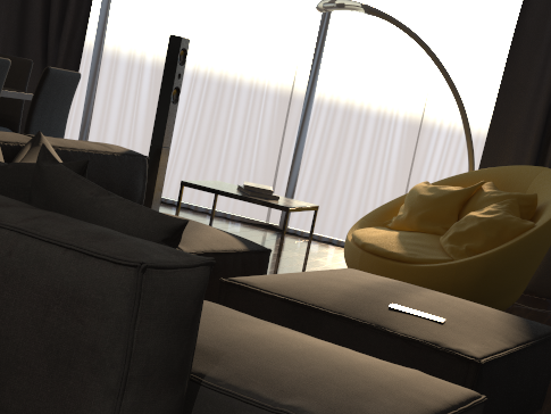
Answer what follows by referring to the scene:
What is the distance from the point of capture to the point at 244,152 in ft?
27.6

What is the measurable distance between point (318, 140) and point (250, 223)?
91 cm

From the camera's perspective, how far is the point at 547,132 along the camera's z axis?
7484 mm

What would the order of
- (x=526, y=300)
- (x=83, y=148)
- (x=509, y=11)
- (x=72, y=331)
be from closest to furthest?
(x=72, y=331) → (x=83, y=148) → (x=526, y=300) → (x=509, y=11)

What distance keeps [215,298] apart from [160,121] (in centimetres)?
143

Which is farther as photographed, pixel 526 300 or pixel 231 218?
pixel 231 218

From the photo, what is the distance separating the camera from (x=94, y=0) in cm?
876

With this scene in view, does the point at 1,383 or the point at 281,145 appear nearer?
the point at 1,383

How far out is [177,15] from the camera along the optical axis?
27.9 ft

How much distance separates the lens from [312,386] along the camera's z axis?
240 cm

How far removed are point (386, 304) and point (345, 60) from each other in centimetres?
475

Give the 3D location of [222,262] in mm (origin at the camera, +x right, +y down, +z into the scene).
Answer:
(-226, 237, 4304)

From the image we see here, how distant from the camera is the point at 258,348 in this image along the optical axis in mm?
2608

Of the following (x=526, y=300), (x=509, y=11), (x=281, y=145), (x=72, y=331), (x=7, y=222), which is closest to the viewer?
(x=72, y=331)

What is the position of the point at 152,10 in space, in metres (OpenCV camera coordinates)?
(-1.00, -1.61, 8.53)

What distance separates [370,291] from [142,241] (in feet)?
5.36

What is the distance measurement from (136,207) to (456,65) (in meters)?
5.70

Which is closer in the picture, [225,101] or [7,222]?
[7,222]

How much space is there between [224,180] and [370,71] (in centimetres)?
151

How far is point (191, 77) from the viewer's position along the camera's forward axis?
8.55m

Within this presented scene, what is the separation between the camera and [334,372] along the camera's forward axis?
2.53 m

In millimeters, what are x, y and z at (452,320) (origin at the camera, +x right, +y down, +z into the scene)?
(642, 409, 3570)

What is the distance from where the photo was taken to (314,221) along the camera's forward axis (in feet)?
17.5
